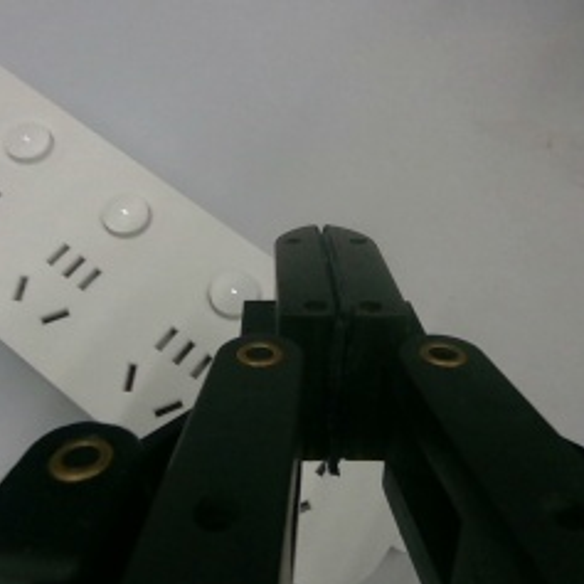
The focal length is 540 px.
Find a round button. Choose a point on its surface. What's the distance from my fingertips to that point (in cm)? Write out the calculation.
Where the fingertips would meet: at (304, 272), depth ≈ 10.8 cm
Round button: at (28, 139), depth ≈ 17.0 cm
Ahead = object depth - fingertip depth = 17.0 - 10.8 = 6.2 cm
Right of the fingertips ≈ -8.5 cm
Down from the fingertips ≈ -4.5 cm
Distance = √(ahead² + right² + down²) = √(6.2² + (-8.5)² + (-4.5)²) = 11.4 cm
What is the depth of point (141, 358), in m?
0.148
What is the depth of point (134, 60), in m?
0.226
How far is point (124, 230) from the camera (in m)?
0.160
